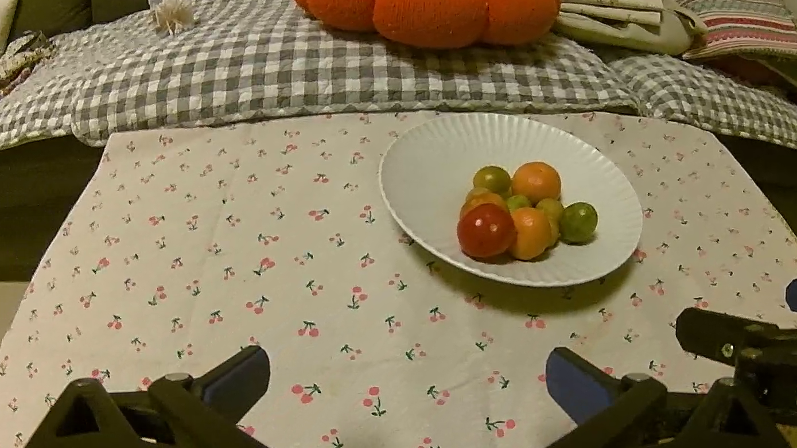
What width must the gripper clear to close on the red tomato in inches?
=> 1.4 inches
For the red tomato and the white ribbed plate, which is farther from the camera?
=> the white ribbed plate
Depth of the fruit at (535, 181) from the viewer in inches?
=> 13.0 inches
